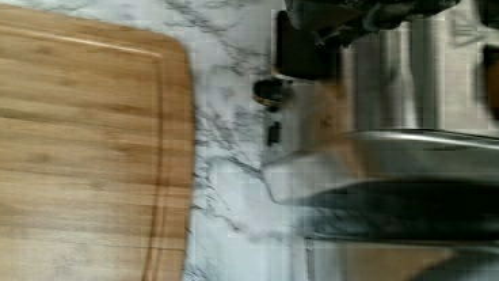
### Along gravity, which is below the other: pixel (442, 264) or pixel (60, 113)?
Pixel (60, 113).

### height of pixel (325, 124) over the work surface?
5.6 inches.

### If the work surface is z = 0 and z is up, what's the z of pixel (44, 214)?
0.8 inches.

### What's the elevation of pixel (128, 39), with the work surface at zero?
0.8 inches.

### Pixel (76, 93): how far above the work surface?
0.7 inches.

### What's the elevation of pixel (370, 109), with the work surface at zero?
6.6 inches.

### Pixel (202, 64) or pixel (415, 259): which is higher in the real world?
Pixel (415, 259).

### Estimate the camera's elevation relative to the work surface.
13.7 inches.

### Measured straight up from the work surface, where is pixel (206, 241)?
0.0 inches.

